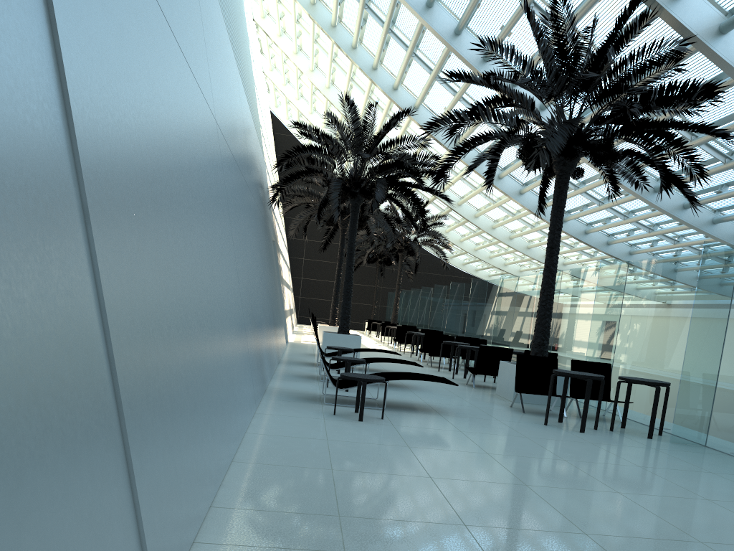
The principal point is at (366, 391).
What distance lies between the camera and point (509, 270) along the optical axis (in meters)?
35.2

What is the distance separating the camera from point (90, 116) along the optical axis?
2.44m

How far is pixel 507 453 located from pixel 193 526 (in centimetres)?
394

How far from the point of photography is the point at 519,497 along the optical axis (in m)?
4.85

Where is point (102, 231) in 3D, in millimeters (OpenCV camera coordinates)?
(-1019, -617, 2403)

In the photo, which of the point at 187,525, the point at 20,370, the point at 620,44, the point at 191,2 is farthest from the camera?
the point at 620,44

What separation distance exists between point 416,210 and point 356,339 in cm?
372

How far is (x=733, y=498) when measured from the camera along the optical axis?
5569 millimetres

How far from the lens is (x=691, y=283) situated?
901 cm

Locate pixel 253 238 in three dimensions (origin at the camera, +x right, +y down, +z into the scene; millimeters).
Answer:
(-1905, -2568, 10476)

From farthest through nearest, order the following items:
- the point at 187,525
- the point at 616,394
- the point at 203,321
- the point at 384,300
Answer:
the point at 384,300, the point at 616,394, the point at 203,321, the point at 187,525

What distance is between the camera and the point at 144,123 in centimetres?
337

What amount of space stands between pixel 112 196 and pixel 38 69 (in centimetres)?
62

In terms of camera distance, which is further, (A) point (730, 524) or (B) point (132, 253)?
(A) point (730, 524)

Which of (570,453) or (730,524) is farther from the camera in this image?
(570,453)

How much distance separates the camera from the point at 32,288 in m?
1.77

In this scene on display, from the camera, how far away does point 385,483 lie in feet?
15.9

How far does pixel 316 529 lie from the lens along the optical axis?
12.1ft

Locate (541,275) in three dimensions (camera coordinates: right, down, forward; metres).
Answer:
(3.80, -2.52, 13.61)

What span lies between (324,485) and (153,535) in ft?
6.92

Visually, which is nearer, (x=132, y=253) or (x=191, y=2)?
(x=132, y=253)

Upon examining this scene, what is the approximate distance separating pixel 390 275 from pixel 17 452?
40409 mm

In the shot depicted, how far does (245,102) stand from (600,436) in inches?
395
